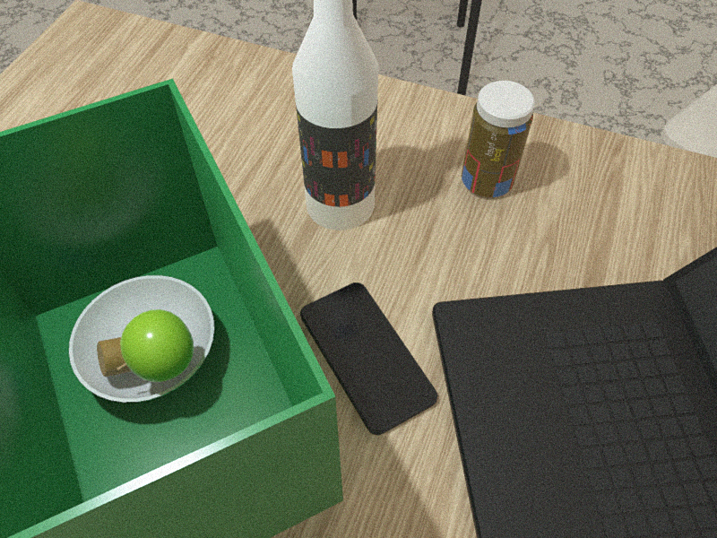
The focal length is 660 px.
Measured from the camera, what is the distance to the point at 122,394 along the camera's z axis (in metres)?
0.579

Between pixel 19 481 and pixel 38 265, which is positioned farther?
pixel 38 265

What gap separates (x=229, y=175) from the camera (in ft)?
2.485

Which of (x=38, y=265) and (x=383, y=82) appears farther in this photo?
(x=383, y=82)

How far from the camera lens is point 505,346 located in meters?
0.621

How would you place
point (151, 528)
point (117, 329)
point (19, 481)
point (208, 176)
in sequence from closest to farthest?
point (151, 528) < point (19, 481) < point (208, 176) < point (117, 329)

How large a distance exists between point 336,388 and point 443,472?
121mm

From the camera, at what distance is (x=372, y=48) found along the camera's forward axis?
2246 mm

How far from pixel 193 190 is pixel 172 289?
3.79 inches

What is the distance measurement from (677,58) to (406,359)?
2057 millimetres

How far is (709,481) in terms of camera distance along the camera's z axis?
0.551m

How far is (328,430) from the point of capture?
1.340 ft

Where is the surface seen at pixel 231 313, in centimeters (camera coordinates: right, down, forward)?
(-12.5, 4.4, 65.2)

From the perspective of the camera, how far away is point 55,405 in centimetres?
58.5

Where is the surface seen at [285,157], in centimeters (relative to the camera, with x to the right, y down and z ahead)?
(-8.6, -13.1, 77.3)

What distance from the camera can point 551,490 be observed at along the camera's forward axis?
0.547 metres

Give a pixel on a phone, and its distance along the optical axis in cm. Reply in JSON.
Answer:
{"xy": [368, 358], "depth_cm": 61.8}

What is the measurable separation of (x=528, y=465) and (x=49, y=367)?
0.445 meters

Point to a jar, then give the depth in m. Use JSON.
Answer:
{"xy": [497, 138], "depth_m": 0.657}
